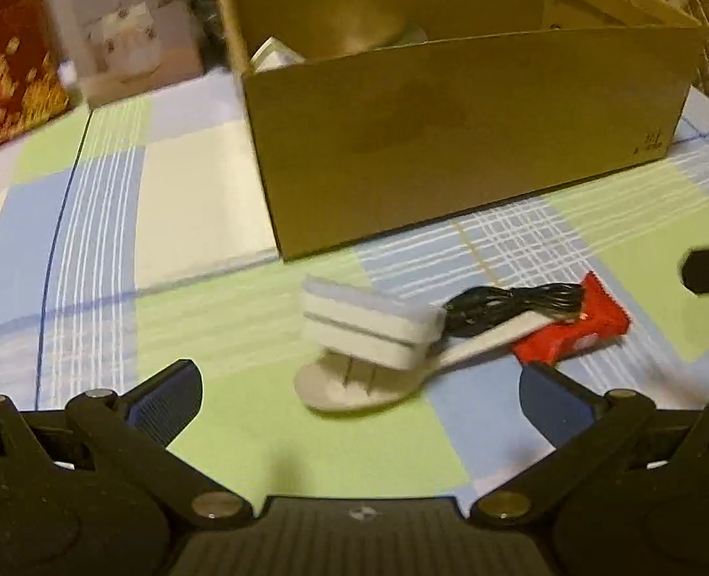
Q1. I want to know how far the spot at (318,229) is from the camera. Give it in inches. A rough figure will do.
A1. 12 inches.

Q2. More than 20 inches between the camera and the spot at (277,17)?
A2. Nope.

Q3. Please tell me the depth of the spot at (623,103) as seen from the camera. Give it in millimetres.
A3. 290 millimetres.

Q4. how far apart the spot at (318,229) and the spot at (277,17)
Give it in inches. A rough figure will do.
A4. 9 inches.

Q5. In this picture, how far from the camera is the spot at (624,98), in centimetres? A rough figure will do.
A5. 29 centimetres.

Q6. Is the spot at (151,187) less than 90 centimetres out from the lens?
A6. Yep.

